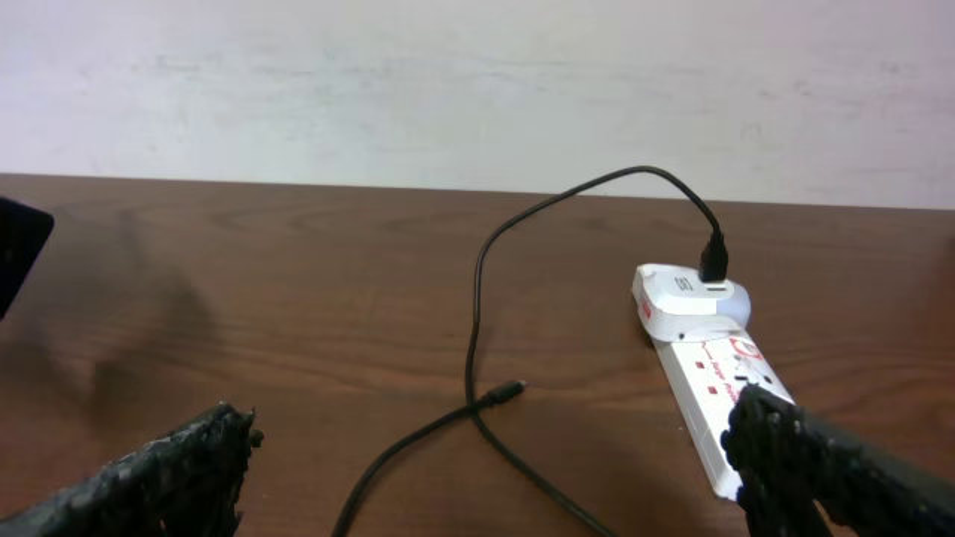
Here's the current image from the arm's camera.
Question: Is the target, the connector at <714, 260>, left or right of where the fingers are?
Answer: right

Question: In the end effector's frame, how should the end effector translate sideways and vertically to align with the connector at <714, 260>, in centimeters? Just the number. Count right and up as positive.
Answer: 16.2, -6.1

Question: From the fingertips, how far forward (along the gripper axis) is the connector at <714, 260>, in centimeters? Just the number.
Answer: 22.9

